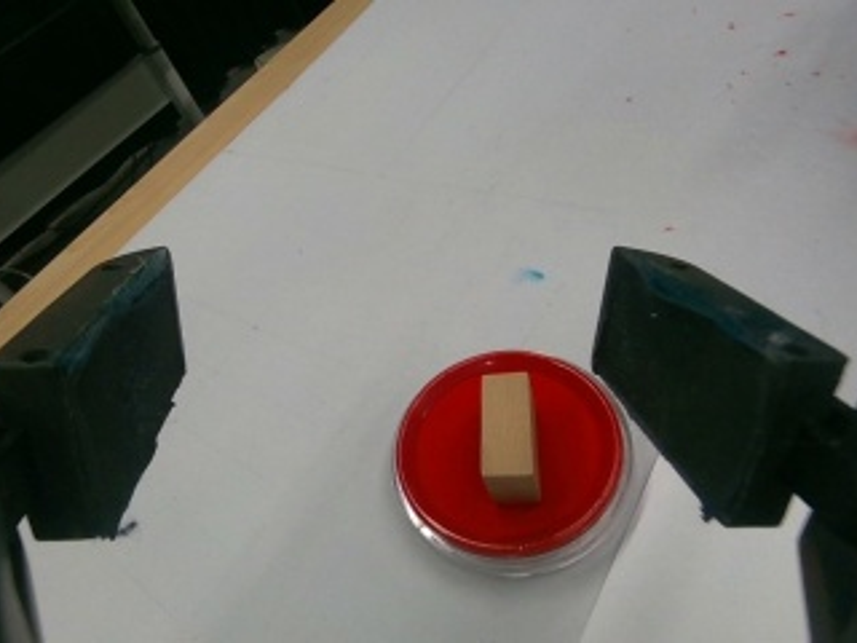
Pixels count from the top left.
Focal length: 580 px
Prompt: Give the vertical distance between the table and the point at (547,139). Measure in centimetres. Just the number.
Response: 0

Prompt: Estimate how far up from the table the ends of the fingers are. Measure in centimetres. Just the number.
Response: 12

